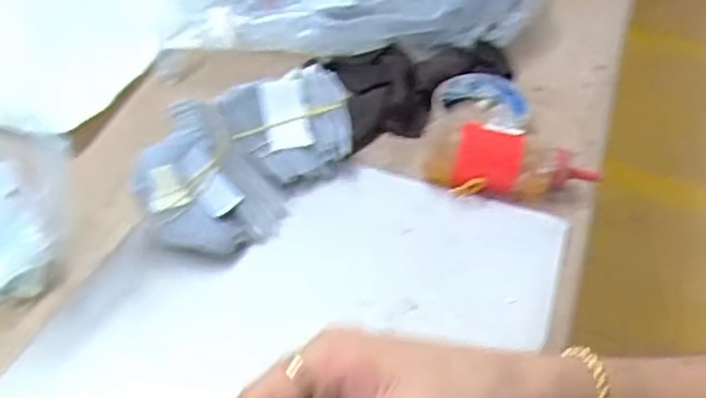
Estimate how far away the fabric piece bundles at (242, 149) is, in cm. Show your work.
Edge pixels: (133, 192), (351, 128)
Physical size ≈ 17.3 cm
Apparent size = √((351 - 133)² + (192 - 128)²) = 227 px
Focal length ≈ 710 px
Depth = focal length · physical size / apparent size = 710 · 17.3 / 227 = 54.1 cm
